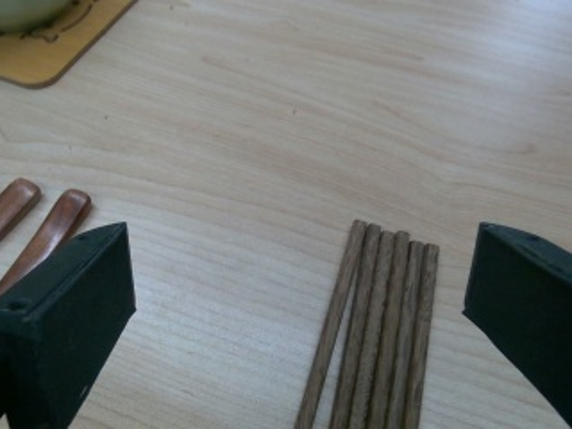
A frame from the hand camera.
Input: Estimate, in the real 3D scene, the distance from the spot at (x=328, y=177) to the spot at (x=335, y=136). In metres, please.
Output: I'd say 0.031 metres.
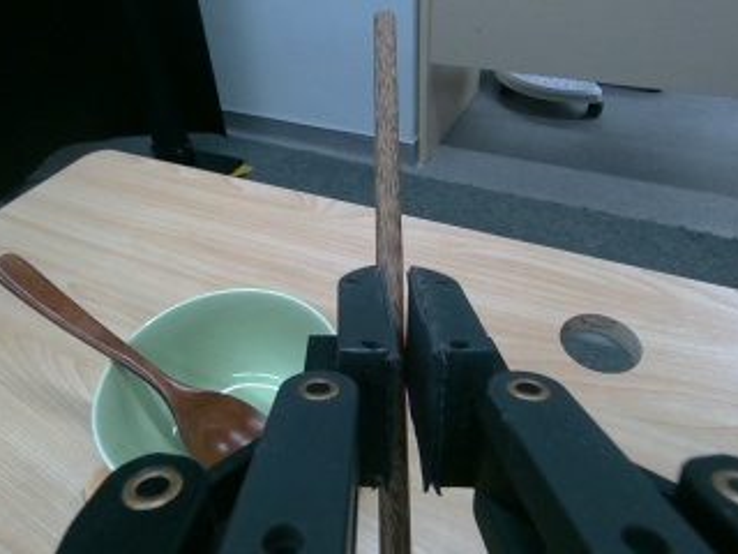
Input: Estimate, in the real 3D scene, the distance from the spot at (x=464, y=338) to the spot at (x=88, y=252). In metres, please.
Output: I'd say 0.433 metres.
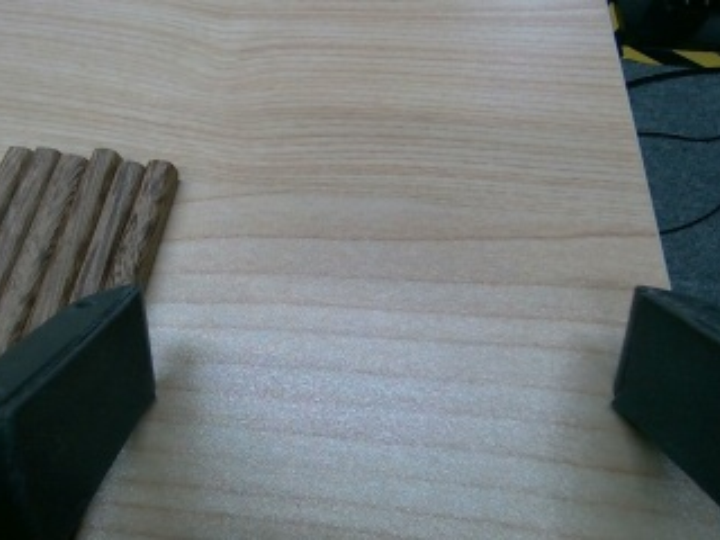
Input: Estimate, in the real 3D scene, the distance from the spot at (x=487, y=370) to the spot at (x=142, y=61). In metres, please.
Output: I'd say 0.125 metres.
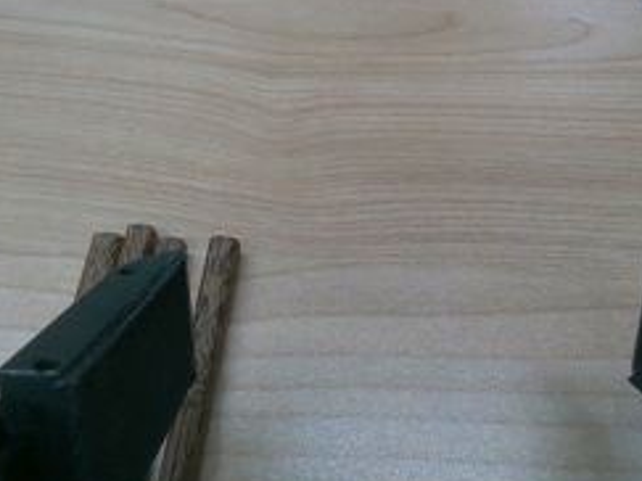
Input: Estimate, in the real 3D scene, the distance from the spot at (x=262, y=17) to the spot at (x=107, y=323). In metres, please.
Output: I'd say 0.142 metres.
